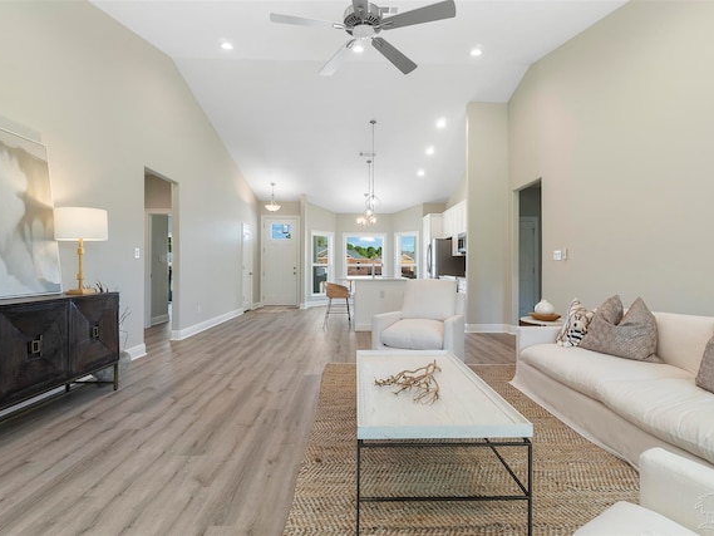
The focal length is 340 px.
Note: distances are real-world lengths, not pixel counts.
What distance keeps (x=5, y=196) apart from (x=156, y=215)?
3.99 m

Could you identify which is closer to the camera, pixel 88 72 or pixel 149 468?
pixel 149 468

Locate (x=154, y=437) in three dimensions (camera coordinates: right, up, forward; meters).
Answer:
(-1.22, -1.03, 2.10)

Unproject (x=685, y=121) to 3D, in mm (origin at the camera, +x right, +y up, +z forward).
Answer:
(2507, 1118, 2550)

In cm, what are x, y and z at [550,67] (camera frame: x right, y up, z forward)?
(234, 243, 408)

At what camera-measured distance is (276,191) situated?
8222mm

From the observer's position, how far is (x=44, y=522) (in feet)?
4.66

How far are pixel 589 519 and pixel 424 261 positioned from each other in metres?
7.42

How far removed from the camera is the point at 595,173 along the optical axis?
3.42 metres

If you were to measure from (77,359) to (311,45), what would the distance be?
12.9 ft

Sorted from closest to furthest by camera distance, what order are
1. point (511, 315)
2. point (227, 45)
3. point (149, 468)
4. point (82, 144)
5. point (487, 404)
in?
point (487, 404), point (149, 468), point (82, 144), point (227, 45), point (511, 315)

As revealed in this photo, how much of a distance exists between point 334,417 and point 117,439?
1.30 meters

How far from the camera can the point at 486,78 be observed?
4.65 metres

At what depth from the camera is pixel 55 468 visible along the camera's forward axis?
5.87 ft

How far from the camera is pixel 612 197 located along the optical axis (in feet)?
10.6

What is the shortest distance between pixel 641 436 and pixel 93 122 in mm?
4774

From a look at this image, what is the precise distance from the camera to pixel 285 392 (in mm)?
2804

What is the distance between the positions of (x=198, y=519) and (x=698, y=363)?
277cm

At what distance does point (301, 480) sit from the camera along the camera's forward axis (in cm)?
163

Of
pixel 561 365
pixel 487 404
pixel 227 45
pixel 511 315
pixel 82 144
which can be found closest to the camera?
pixel 487 404

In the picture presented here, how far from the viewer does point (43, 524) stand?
1.41 m

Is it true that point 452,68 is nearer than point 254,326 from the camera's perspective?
Yes

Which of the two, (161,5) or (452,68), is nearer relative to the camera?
(161,5)
